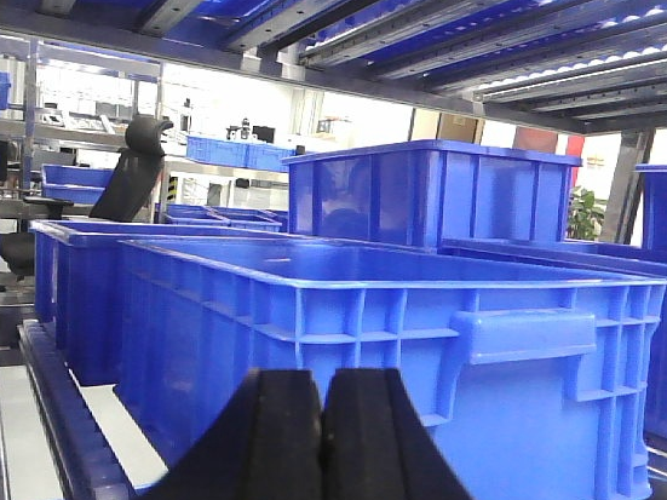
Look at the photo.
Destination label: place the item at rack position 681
what is distance of the large blue bin located at (423, 335) to the camera
A rough figure will do.
Answer:
Relative to the camera, the large blue bin located at (423, 335) sits at a depth of 326 mm.
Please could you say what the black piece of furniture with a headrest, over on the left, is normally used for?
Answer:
Sitting on
distance from camera to pixel (435, 44)? A rough figure will do.
Answer:
The photo places pixel (435, 44) at a depth of 1047 mm.
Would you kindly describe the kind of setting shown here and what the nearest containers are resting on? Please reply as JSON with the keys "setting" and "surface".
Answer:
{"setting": "indoor storage or work area", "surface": "shelf of a metal rack"}
Could you estimate how far pixel (596, 355) is from the camera? A rough figure will do.
Answer:
The depth of pixel (596, 355) is 417 mm.
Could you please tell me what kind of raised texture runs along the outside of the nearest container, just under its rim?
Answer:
Raised ribs
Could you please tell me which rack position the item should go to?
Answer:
The item should go to rack position 681.
Pixel (408, 256) and pixel (132, 415): which one is nearer to the camera?
Answer:
Between pixel (408, 256) and pixel (132, 415), the one more in the foreground is pixel (132, 415).
